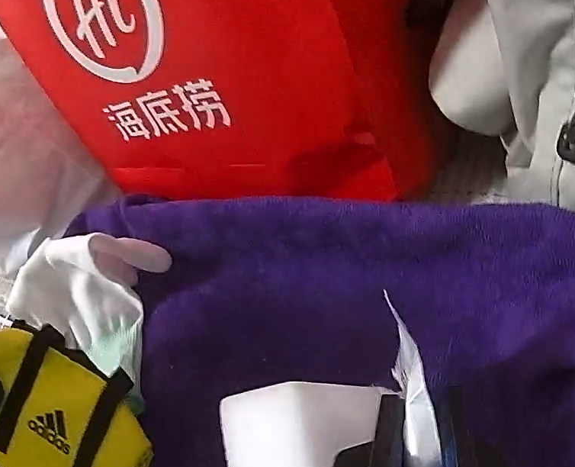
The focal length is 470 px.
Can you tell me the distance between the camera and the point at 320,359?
199 mm

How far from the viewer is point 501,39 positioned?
151 mm

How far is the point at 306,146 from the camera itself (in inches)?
8.24

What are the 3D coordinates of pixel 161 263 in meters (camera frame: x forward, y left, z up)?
(0.264, 0.073, -0.015)

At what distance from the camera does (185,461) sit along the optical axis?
196mm

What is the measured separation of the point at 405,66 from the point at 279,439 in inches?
6.47

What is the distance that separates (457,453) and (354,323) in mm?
124

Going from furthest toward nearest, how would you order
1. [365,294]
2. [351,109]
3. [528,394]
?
1. [365,294]
2. [351,109]
3. [528,394]

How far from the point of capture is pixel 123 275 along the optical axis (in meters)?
0.256

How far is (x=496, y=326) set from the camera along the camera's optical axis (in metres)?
0.160

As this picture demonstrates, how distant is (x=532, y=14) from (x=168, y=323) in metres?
0.230

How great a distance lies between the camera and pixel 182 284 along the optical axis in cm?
26.9

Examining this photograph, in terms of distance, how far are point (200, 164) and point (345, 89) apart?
10.4 cm

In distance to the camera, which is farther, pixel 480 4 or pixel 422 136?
pixel 422 136

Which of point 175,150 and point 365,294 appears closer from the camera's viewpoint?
point 365,294

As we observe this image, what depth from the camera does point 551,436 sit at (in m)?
0.117

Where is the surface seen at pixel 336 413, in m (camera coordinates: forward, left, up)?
(0.118, -0.012, -0.048)

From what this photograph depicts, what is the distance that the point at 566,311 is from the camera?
0.137 meters

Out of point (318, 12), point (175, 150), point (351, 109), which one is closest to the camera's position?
point (318, 12)

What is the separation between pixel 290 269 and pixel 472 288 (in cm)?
9.5

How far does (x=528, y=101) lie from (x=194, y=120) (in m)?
0.154

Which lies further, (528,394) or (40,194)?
(40,194)

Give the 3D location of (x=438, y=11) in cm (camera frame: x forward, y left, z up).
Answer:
(20.4, -6.6, 11.1)
